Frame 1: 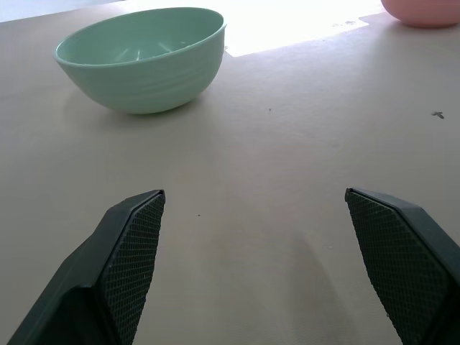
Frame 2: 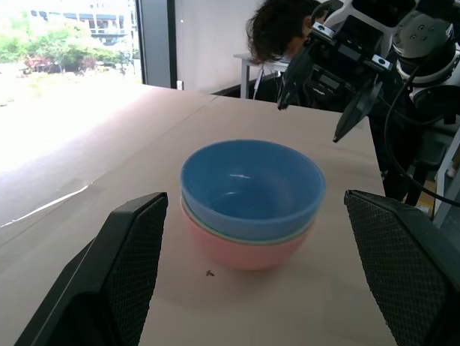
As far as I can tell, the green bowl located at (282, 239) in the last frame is 9 inches from the camera.
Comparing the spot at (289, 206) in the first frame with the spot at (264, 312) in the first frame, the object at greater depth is the spot at (289, 206) in the first frame.
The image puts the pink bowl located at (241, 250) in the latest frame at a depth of 9 inches.
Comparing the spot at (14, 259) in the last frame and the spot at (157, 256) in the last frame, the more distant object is the spot at (14, 259) in the last frame.
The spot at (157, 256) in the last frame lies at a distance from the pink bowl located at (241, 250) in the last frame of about 6 inches.
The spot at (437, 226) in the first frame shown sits 3 inches from the camera.
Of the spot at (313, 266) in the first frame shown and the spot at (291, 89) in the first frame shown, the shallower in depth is the spot at (313, 266) in the first frame shown.
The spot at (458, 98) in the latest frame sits 16 inches from the camera.
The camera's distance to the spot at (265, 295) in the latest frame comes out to 10 inches.
